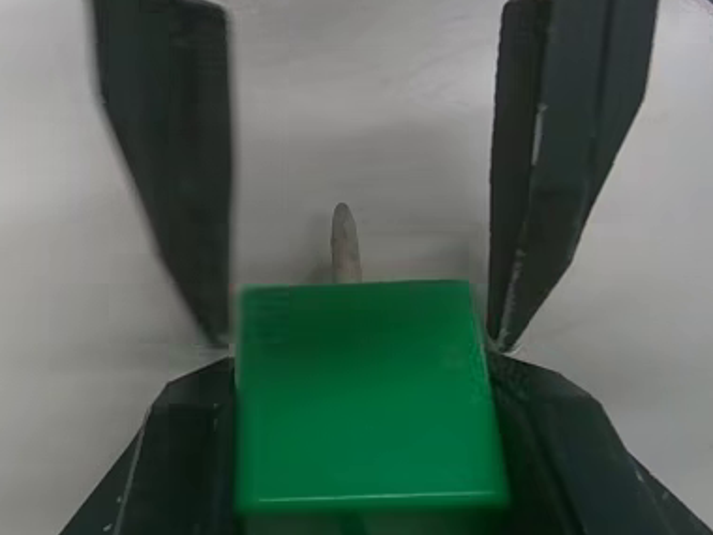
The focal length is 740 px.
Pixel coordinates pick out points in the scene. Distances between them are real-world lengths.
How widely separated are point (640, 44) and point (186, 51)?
0.052m

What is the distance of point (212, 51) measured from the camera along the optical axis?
0.296 feet

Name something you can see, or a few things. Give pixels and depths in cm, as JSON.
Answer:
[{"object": "green block", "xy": [366, 427], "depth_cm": 7.5}]

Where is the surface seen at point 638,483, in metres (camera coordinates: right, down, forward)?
(0.025, 0.019, 0.066)

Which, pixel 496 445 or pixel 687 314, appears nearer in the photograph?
pixel 496 445

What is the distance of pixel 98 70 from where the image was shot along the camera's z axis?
91mm

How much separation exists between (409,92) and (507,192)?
65 millimetres

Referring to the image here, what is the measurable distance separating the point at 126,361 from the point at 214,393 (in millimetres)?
40

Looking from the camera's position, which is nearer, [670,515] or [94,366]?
[670,515]

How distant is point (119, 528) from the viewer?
2.39 inches

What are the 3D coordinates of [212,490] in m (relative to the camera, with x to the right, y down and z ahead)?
(-0.013, 0.020, 0.064)

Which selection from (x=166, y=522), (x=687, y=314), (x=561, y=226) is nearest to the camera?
(x=166, y=522)

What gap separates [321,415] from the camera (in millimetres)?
76

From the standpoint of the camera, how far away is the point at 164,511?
6.2 centimetres

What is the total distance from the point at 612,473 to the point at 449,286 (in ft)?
0.093

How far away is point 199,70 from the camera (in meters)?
0.090

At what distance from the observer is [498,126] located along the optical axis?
9.6 cm

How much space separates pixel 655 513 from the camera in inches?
2.52
